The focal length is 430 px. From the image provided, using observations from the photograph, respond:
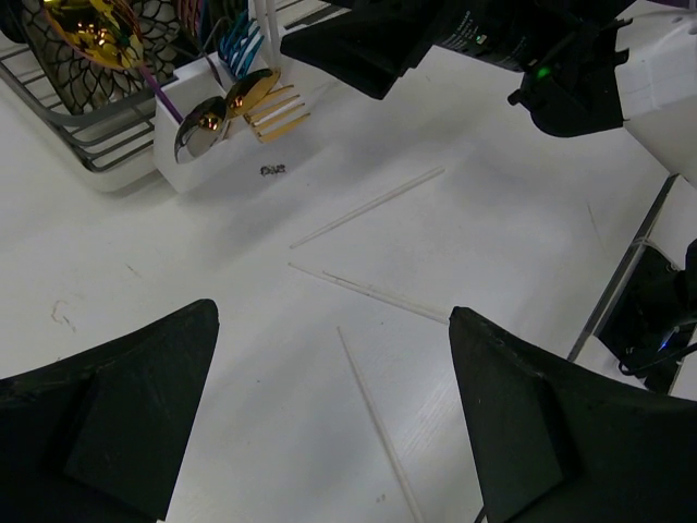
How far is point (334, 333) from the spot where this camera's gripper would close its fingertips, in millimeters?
272

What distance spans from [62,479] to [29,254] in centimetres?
36.0

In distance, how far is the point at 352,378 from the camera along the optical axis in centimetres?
40.5

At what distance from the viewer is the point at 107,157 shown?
34.7 cm

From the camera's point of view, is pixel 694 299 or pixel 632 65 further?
pixel 694 299

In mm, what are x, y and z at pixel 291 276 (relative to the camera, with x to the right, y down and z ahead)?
(-57, 11, 424)

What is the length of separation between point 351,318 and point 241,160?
0.203m

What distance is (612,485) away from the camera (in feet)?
0.199

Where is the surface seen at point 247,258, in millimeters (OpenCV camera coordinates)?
(-98, -6, 416)

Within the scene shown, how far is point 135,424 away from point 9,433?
0.037 metres

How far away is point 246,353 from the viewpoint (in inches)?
15.06

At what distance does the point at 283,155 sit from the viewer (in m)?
0.474

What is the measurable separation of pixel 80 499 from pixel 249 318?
1.050ft

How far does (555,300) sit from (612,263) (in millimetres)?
130

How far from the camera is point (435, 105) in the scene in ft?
1.917

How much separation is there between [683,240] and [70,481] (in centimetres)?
80.0

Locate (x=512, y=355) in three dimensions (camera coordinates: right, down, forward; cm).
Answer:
(3.7, 2.0, 9.6)

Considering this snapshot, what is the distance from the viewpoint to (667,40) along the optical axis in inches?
11.15

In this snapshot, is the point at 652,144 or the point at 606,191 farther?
the point at 652,144

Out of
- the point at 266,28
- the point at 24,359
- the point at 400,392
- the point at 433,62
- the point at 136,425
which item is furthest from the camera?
the point at 433,62

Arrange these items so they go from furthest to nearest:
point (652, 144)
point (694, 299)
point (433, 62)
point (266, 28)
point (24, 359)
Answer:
1. point (652, 144)
2. point (433, 62)
3. point (694, 299)
4. point (24, 359)
5. point (266, 28)

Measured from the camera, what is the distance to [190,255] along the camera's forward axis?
15.70 inches

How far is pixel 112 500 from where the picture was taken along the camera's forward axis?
0.087 meters

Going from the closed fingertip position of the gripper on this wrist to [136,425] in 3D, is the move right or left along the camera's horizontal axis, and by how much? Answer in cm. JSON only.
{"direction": "left", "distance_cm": 4.2}

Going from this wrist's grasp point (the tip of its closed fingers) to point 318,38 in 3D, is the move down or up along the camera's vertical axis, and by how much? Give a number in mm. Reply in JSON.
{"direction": "up", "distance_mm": 163}

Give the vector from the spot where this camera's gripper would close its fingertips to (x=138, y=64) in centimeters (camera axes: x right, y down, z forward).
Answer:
(-11.5, -13.3, 9.6)

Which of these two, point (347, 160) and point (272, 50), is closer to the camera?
point (272, 50)
